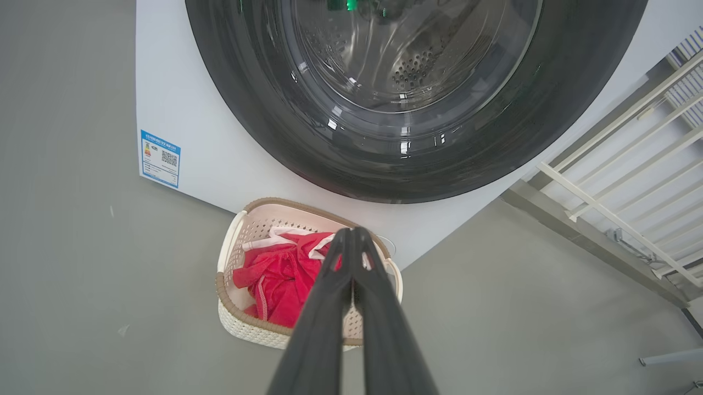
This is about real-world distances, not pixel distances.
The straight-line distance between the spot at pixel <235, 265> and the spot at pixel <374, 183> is 26 cm.
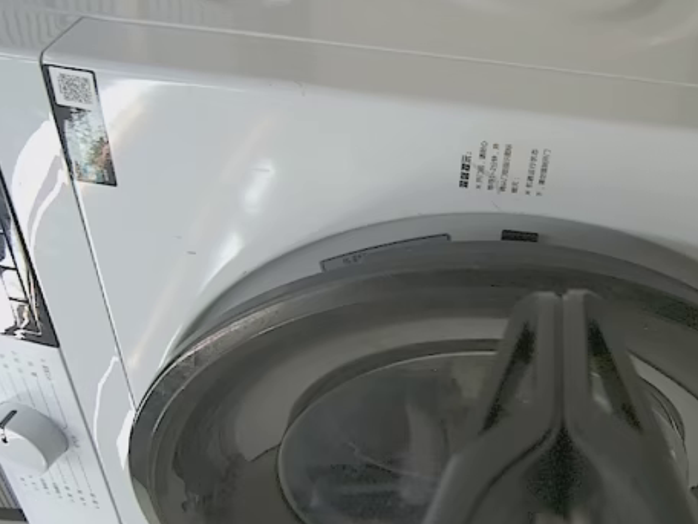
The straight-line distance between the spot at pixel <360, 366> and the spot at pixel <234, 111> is 18 cm.
